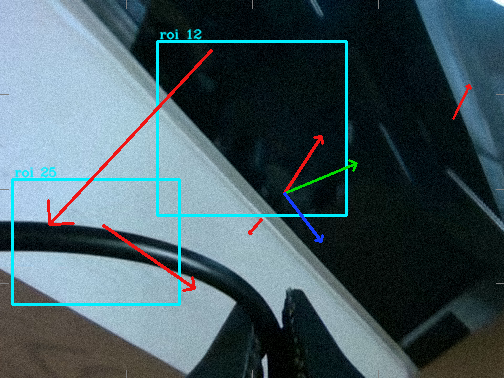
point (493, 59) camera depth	961 mm
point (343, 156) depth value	763 mm
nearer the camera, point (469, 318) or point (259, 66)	Point (259, 66)
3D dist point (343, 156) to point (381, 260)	338 mm
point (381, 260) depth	904 mm
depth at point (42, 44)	456 mm
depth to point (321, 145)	740 mm
